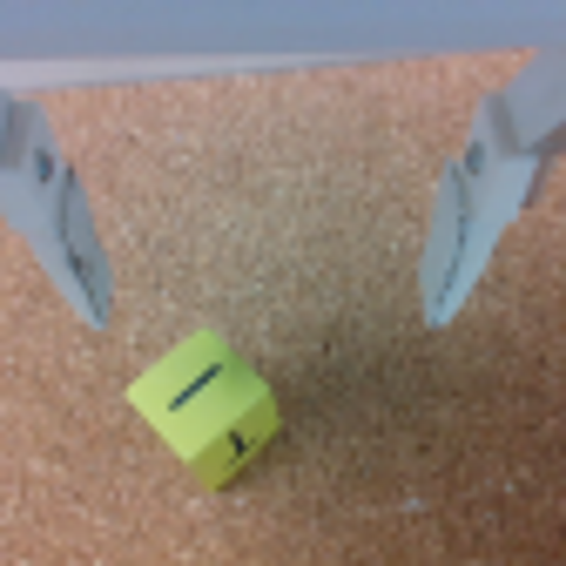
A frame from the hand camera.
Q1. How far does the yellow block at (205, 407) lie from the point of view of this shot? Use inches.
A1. Around 8.5 in.

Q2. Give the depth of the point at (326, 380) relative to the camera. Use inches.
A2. The point at (326, 380) sits about 10.1 in away.

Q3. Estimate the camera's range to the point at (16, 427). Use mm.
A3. About 260 mm from the camera.

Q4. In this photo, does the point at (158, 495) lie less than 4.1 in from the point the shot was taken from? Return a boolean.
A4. false

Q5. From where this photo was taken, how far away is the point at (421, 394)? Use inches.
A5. It's about 9.9 in away.

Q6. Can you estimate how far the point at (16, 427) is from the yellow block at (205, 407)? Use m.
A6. That's roughly 0.087 m.

